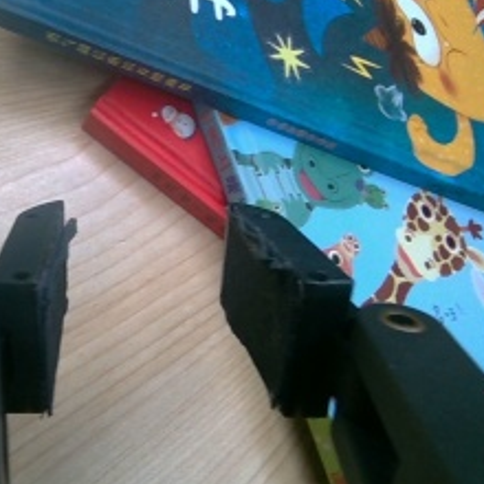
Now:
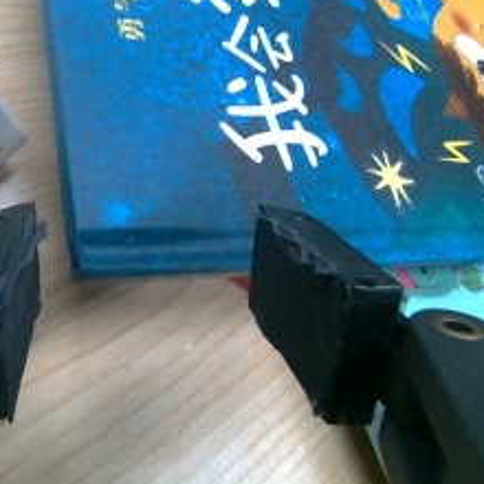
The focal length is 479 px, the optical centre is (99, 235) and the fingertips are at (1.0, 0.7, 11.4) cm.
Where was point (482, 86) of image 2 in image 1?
[410, 36]
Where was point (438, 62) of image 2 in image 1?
[372, 4]
